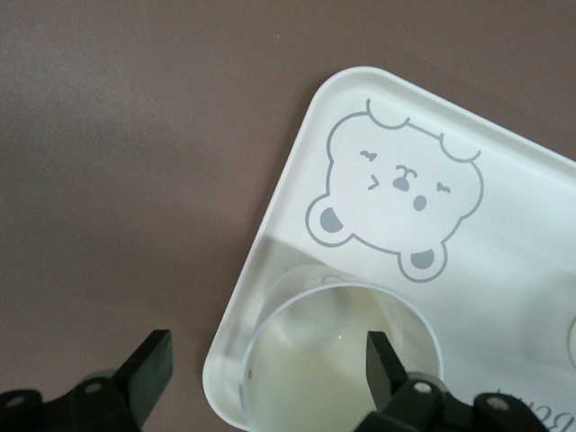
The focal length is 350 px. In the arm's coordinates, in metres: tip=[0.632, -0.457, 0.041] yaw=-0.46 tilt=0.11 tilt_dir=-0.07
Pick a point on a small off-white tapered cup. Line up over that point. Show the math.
Small off-white tapered cup: pixel (339, 359)
Going straight down, the gripper lands at: (266, 326)
Gap right in the picture: about 0.042 m
Gap up in the picture: about -0.021 m
Picture right, in the arm's axes = (cos(yaw), sin(yaw)) = (cos(-0.46), sin(-0.46)) = (0.896, -0.444)
Picture up, in the arm's axes = (-sin(yaw), cos(yaw)) = (0.444, 0.896)
Move = gap right * picture right + gap up * picture up = 0.042 * (0.896, -0.444) + (-0.021) * (0.444, 0.896) = (0.028, -0.037) m
Target = tip + move = (0.632, -0.457) + (0.028, -0.037) = (0.660, -0.494) m
Distance to move = sqrt(0.028^2 + (-0.037)^2) = 0.046 m
Lined up to begin with (within 0.02 m)? 0.046 >= 0.02, so no
